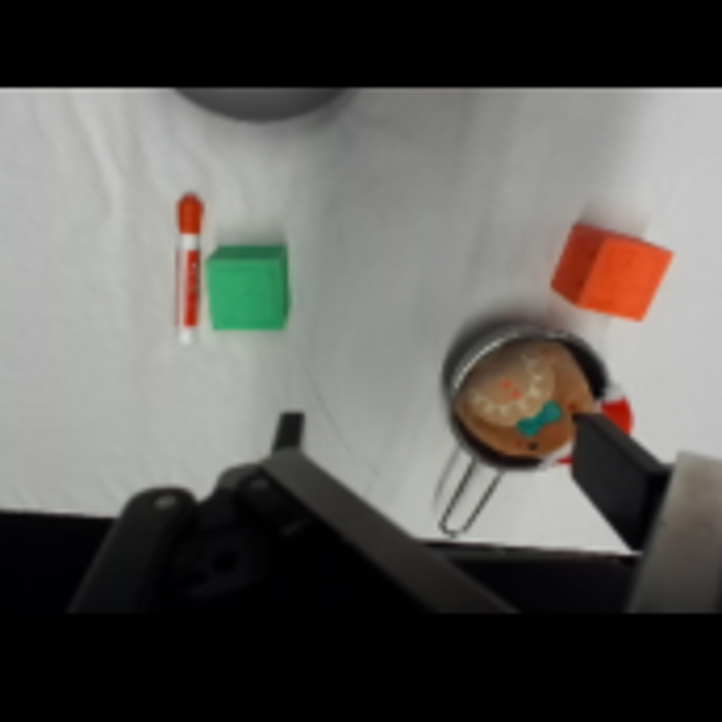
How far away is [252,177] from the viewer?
38.7cm

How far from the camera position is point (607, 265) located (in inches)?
14.44

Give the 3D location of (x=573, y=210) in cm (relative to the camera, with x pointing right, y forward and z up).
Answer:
(17.0, 41.0, 12.1)

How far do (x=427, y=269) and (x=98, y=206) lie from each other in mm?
268

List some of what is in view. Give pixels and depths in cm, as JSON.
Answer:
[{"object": "thin red-and-white marker", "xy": [189, 265], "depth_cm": 39.8}]

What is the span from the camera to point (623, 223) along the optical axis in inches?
16.38

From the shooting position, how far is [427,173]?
39.2cm

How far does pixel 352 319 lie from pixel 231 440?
167 mm

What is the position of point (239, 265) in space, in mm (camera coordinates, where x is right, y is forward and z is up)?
(-88, 362, 70)

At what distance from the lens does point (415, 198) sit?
0.40 meters

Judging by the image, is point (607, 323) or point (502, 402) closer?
point (502, 402)

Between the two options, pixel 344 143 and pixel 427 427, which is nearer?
pixel 344 143

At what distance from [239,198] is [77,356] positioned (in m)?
0.20

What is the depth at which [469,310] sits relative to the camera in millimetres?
439

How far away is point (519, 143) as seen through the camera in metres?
0.39

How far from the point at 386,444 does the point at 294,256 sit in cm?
19.9

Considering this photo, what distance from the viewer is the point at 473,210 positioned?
40.6cm

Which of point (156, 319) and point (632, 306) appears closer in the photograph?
point (632, 306)
